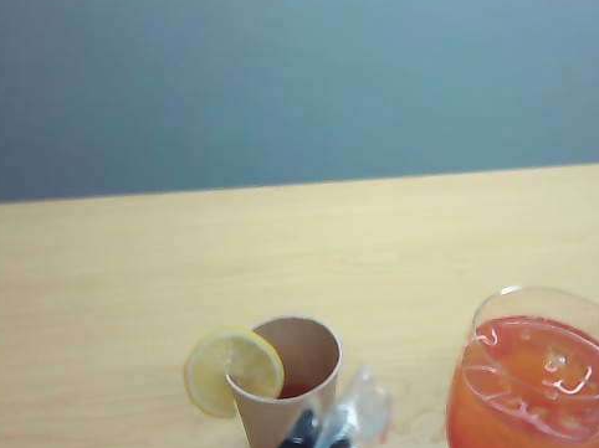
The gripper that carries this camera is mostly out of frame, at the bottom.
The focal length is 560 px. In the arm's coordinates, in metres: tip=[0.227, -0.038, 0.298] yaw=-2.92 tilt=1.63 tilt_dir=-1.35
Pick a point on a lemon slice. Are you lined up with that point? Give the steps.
Lemon slice: at (236, 354)
Spot straight below the gripper: below the image
Gap right in the image ~ -0.082 m
Gap up in the image ~ 0.208 m
Image right, in the arm's axes = (cos(yaw), sin(yaw)) = (cos(-2.92), sin(-2.92)) = (-0.976, -0.220)
Image up, in the arm's axes = (-sin(yaw), cos(yaw)) = (0.220, -0.976)
Move = gap right * image right + gap up * image up = -0.082 * (-0.976, -0.220) + 0.208 * (0.220, -0.976) = (0.126, -0.185) m
Target = tip + move = (0.227, -0.038) + (0.126, -0.185) = (0.353, -0.223) m
Distance to move = sqrt(0.126**2 + (-0.185)**2) = 0.224 m
Lined up (within 0.02 m)? 0.224 >= 0.02, so no
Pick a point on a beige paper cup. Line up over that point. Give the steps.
Beige paper cup: at (308, 348)
Spot straight below the gripper: below the image
Gap right in the image ~ -0.042 m
Gap up in the image ~ 0.244 m
Image right, in the arm's axes = (cos(yaw), sin(yaw)) = (cos(-2.92), sin(-2.92)) = (-0.976, -0.220)
Image up, in the arm's axes = (-sin(yaw), cos(yaw)) = (0.220, -0.976)
Move = gap right * image right + gap up * image up = -0.042 * (-0.976, -0.220) + 0.244 * (0.220, -0.976) = (0.095, -0.229) m
Target = tip + move = (0.227, -0.038) + (0.095, -0.229) = (0.322, -0.267) m
Distance to move = sqrt(0.095**2 + (-0.229)**2) = 0.248 m
Already lined up (within 0.02 m)? 0.248 >= 0.02, so no
